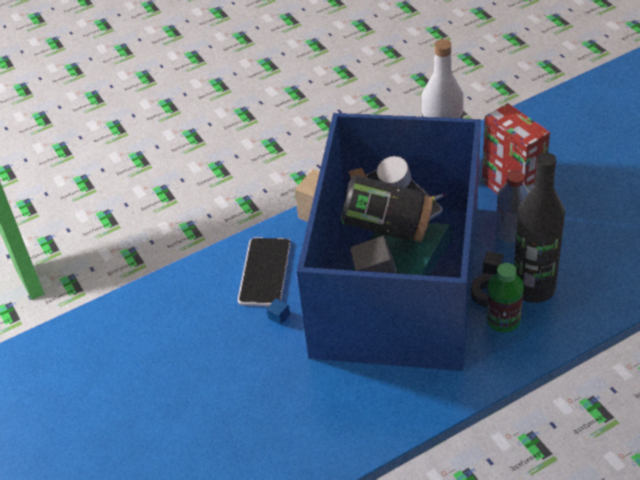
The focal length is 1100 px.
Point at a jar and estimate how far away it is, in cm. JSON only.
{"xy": [386, 209], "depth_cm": 179.5}
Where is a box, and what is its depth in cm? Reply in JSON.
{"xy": [511, 146], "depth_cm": 196.9}
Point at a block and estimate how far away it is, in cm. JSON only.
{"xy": [278, 311], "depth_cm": 189.0}
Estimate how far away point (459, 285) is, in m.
1.656
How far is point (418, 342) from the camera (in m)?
1.772
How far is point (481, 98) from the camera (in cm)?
362.1
